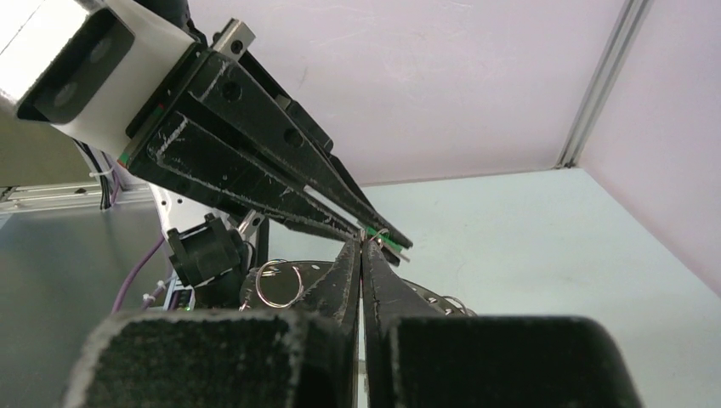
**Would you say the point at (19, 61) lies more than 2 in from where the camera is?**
Yes

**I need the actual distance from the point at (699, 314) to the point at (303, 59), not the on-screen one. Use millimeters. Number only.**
754

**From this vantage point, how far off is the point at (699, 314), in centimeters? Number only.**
54.3

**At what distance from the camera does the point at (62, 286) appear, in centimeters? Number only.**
57.5

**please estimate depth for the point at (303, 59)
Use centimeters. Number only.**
65.7

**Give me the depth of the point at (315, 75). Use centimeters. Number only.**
68.0

